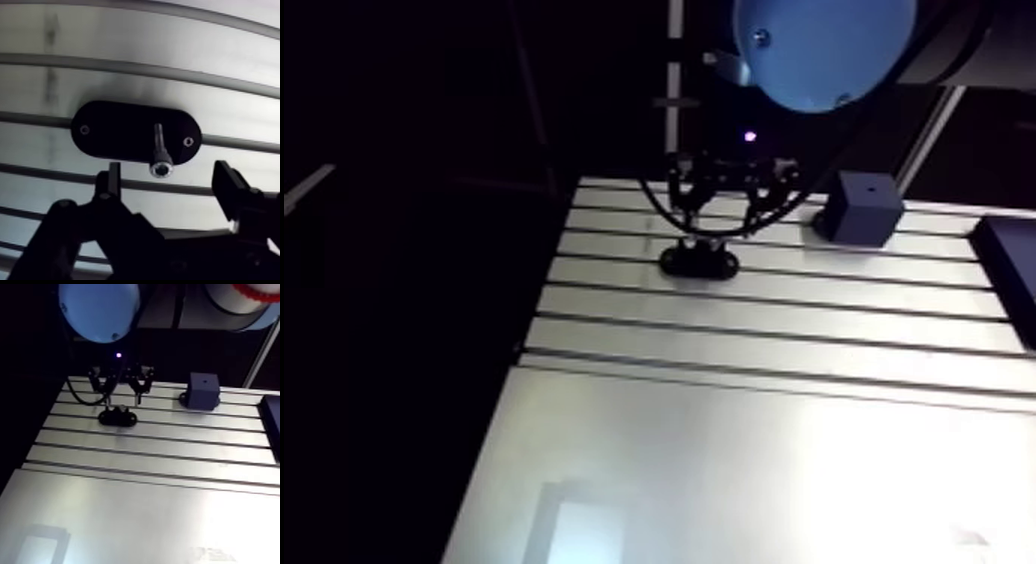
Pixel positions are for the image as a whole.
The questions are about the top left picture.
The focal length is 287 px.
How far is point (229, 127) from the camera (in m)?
0.228
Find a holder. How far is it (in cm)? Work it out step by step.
Position in the image: (135, 141)
Edges: (76, 113), (196, 152)
Apparent size = √((196 - 76)² + (152 - 113)²) = 126 px
True size ≈ 10.1 cm
Depth = focal length × true size / apparent size = 287 × 10.1 / 126 = 23.0 cm
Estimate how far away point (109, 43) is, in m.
0.207
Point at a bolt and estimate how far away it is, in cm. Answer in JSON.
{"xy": [159, 149], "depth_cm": 19.3}
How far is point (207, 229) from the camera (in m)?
0.269
